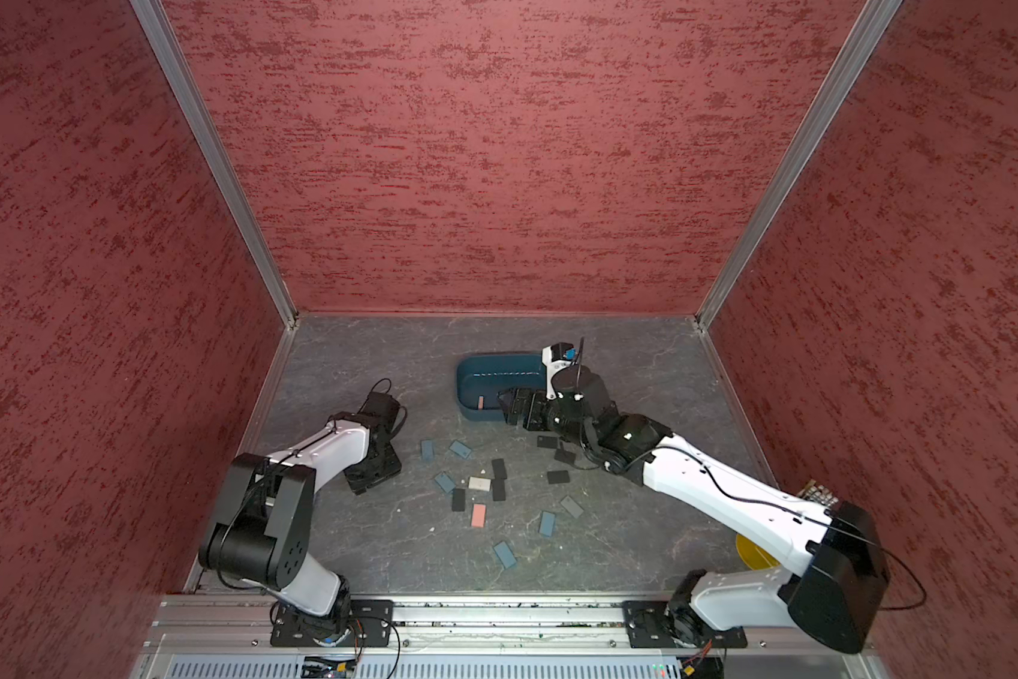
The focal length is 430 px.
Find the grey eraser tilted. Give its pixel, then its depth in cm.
(567, 502), 89.1 cm
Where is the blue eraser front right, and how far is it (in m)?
(548, 520), 0.866 m
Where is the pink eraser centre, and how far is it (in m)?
(479, 510), 0.881 m
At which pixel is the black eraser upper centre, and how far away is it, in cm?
(498, 465), 94.8 cm
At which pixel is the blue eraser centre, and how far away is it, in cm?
(445, 483), 91.7 cm
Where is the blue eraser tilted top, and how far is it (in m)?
(459, 448), 0.969 m
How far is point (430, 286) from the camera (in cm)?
118.6
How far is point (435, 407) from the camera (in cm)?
104.2
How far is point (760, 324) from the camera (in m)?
1.026
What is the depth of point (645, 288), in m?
1.187
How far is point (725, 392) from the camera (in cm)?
111.6
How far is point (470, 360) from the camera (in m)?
1.045
